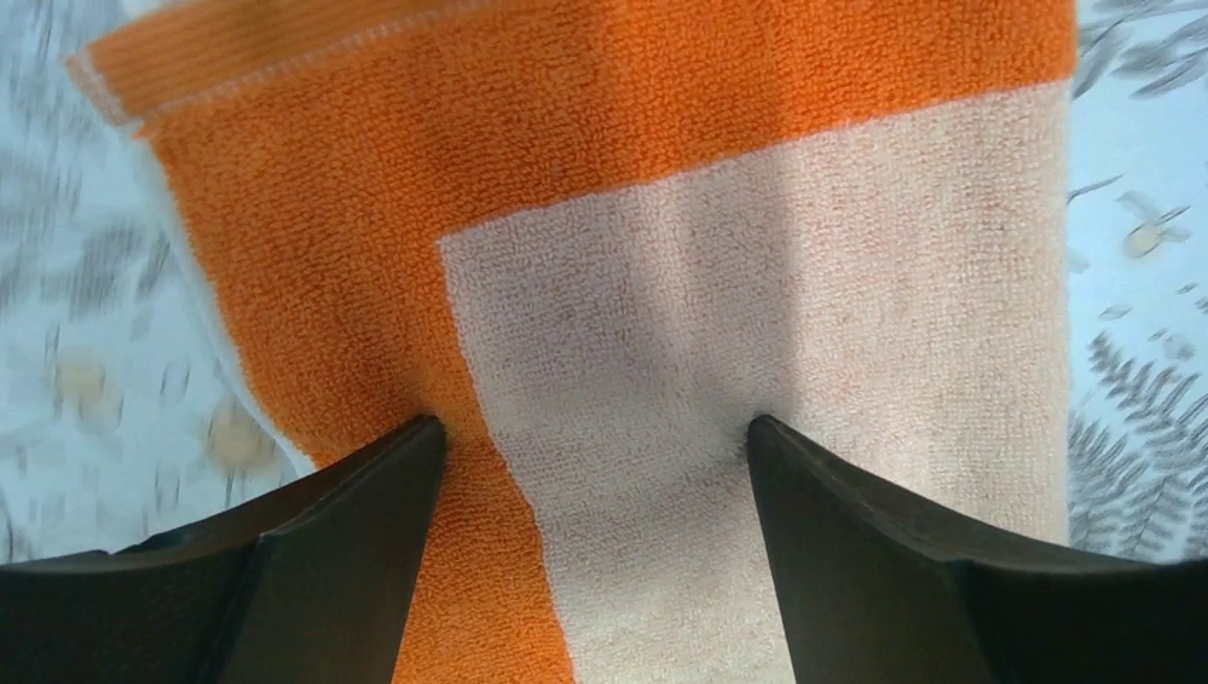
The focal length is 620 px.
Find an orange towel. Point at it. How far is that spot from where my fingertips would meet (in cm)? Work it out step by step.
Where the fingertips would meet: at (596, 428), depth ≈ 14.9 cm
Orange towel: at (597, 227), depth ≈ 13.8 cm
Ahead = object depth - fingertip depth = 13.8 - 14.9 = -1.1 cm
Right of the fingertips ≈ 0.1 cm
Down from the fingertips ≈ -4.7 cm
Total distance = √(ahead² + right² + down²) = √((-1.1)² + 0.1² + (-4.7)²) = 4.8 cm
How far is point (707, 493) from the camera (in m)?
0.158
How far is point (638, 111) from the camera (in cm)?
13.1
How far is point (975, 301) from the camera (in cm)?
15.2
